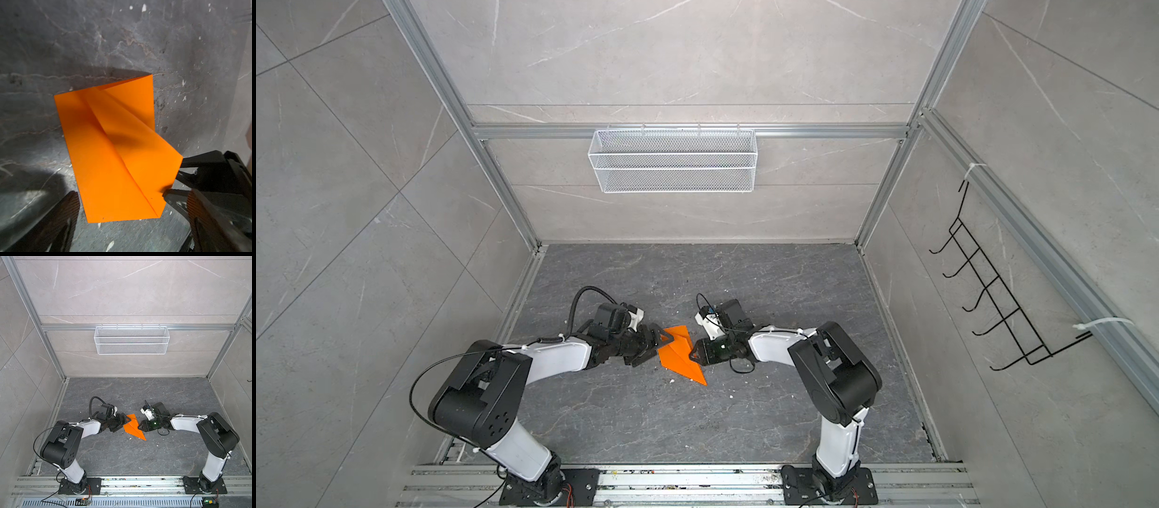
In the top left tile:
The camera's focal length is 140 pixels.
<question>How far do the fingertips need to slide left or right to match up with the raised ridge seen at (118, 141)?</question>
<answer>11 mm left</answer>
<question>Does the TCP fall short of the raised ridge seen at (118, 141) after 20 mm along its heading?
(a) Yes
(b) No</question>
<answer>a</answer>
